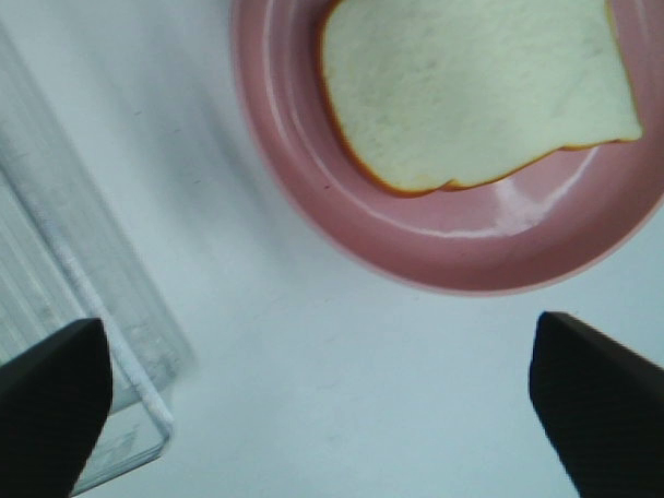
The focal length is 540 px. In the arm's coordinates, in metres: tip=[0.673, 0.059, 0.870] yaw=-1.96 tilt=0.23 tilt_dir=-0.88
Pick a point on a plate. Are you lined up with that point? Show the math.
Plate: pixel (523, 230)
Going straight down, the gripper lands at: (284, 231)
Offset right in the picture ≈ 0.114 m
Offset up in the picture ≈ 0.002 m
Picture right, in the arm's axes = (cos(yaw), sin(yaw)) = (cos(-1.96), sin(-1.96)) = (-0.379, -0.925)
Picture up, in the arm's axes = (-sin(yaw), cos(yaw)) = (0.925, -0.379)
Move = offset right × picture right + offset up × picture up = 0.114 × (-0.379, -0.925) + 0.002 × (0.925, -0.379) = (-0.041, -0.106) m
Goal = tip + move = (0.673, 0.059) + (-0.041, -0.106) = (0.632, -0.047) m
Distance to move = √((-0.041)² + (-0.106)²) = 0.114 m
Lined up (within 0.02 m)? 0.114 ≥ 0.02, so no
